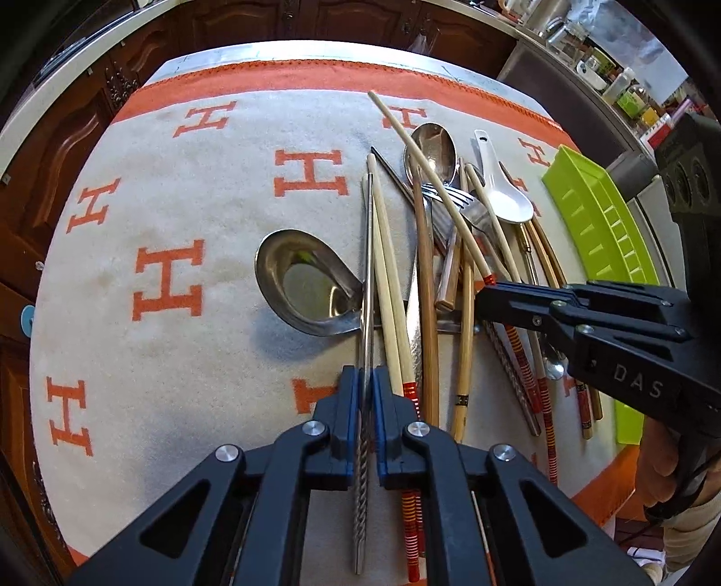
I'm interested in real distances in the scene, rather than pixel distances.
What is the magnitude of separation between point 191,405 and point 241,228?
0.318 feet

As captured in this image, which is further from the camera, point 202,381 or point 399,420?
point 202,381

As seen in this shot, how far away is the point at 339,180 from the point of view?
6.45 inches

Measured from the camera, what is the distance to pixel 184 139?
6.08 inches

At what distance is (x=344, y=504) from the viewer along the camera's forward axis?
107mm

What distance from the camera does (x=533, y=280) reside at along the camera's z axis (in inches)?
6.60

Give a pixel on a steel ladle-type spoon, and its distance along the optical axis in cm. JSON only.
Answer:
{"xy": [302, 289], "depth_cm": 10.9}

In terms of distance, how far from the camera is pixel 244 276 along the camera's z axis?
13.3cm

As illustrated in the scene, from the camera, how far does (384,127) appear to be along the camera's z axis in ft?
0.629

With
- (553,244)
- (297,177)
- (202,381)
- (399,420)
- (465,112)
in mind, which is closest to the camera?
(399,420)

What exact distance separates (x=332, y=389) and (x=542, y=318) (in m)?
0.101

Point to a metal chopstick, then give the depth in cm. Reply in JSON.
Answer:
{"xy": [368, 271], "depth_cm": 14.3}

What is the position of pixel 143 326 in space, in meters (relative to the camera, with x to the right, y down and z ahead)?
(-0.113, 0.010, 0.113)

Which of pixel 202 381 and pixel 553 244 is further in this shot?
pixel 553 244

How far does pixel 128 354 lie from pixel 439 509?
0.498 ft

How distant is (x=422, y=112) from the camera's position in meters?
0.212

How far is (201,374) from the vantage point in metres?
0.114

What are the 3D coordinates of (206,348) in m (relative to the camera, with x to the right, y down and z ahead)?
(-0.073, 0.020, 0.118)

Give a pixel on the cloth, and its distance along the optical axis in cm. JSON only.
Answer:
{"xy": [149, 203], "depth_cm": 13.4}

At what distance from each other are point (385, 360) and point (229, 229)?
0.362 feet
